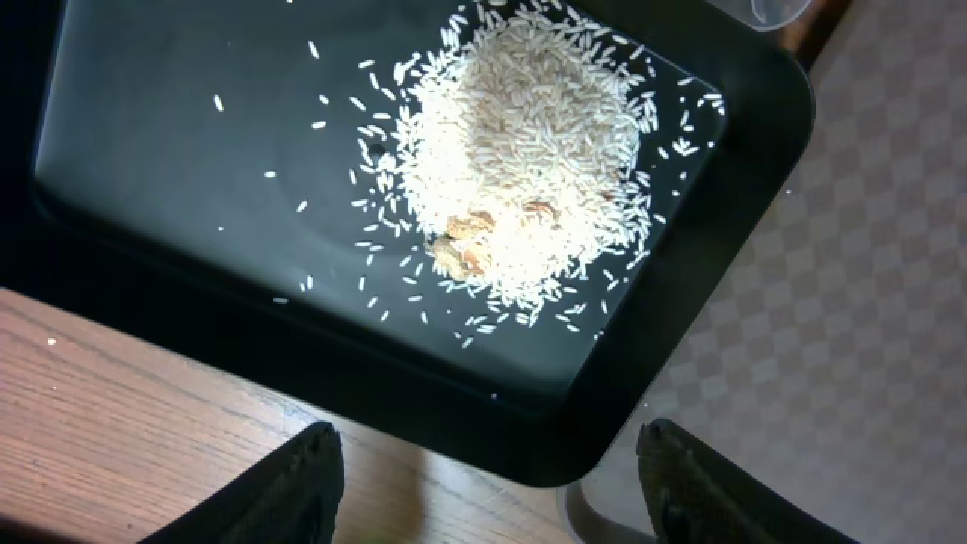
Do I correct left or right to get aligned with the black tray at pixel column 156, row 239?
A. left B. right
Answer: A.
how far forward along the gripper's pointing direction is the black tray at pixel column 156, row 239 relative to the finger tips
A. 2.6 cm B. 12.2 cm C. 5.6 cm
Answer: B.
